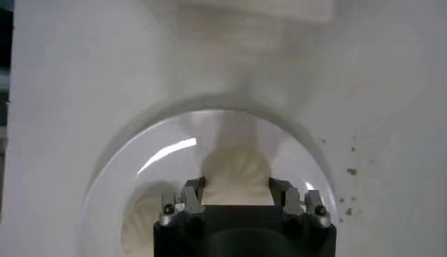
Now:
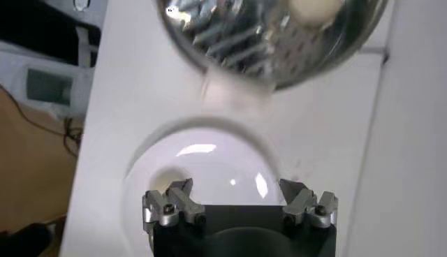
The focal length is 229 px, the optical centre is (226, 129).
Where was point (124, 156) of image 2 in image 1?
[80, 173]
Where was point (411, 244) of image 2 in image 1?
out of view
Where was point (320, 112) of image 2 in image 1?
[354, 75]
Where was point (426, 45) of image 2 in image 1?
out of view
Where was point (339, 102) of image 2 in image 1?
[378, 58]
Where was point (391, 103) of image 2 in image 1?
out of view
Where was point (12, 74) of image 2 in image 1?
out of view
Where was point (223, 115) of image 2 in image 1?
[218, 96]
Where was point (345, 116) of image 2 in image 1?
[389, 77]
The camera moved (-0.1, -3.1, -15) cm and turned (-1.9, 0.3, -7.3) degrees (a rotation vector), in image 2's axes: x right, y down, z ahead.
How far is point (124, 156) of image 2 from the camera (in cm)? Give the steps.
In image 1: (80, 173)
Lens distortion: small
With the camera's turn undone = (80, 173) rotated by (1.9, -0.3, 7.3) degrees = (75, 146)
Disparity in x = 75 - 124 = -49 px
Pixels from centre = 75 - 226 = -151 px
Depth = (focal length · move right - pixels from centre · move ahead) / disparity = (229 · (-0.1) - (-151) · (-15)) / (-49) = (-22.9 - 2265) / (-49) = -2287.9 / (-49) = 46.7 cm
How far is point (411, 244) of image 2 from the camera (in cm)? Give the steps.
In image 1: out of view, so can't triangulate
Depth ≈ 52.2 cm
